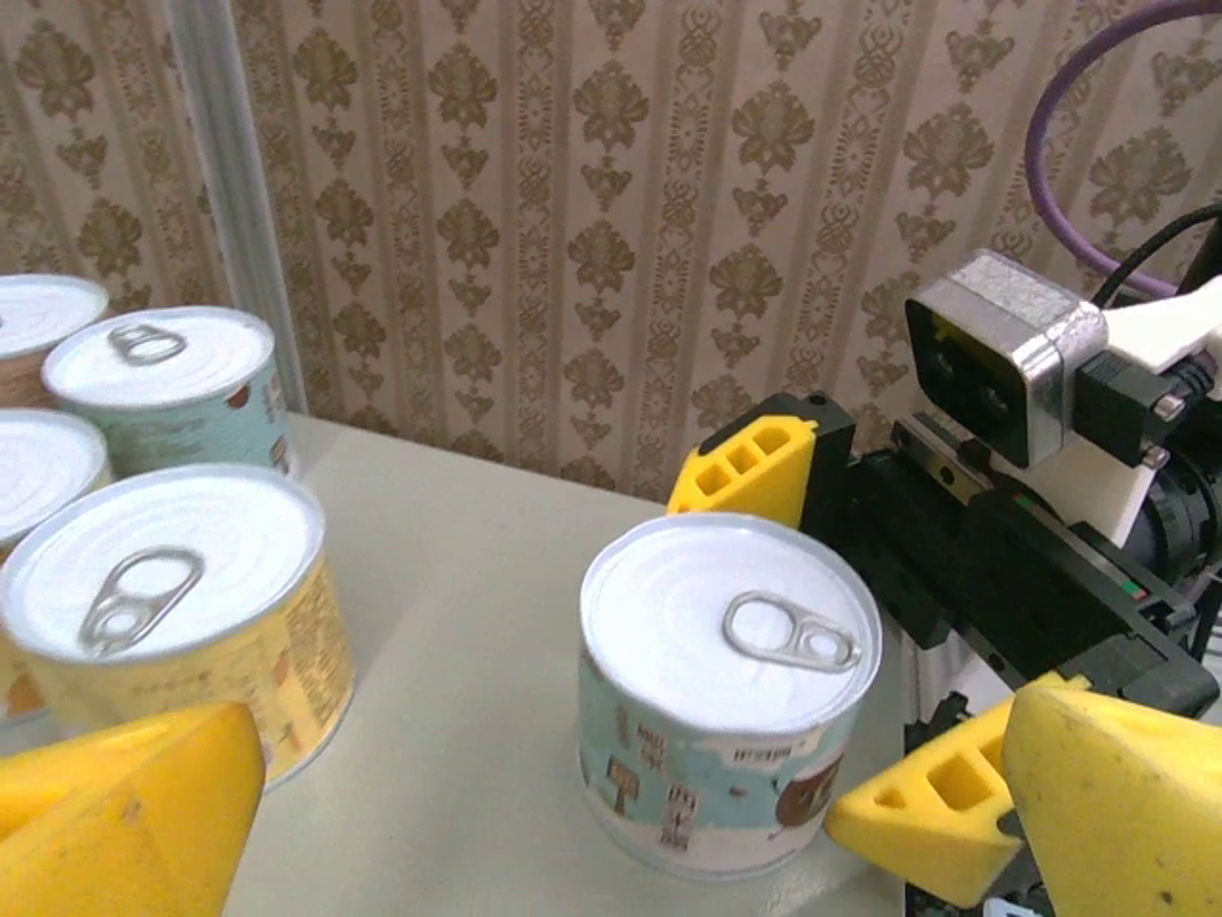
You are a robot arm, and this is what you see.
Can you estimate how far the yellow can seen at 172,612 is from the teal can seen at 726,707? Answer in centimetres. Leave out the unit.
13.2

Could you tell me the width of the teal can seen at 726,707? Answer in centimetres. Leave out the unit.
6.7

What is the maximum extent of the teal can seen at 726,707? Answer in centimetres. Leave out the unit.
9.5

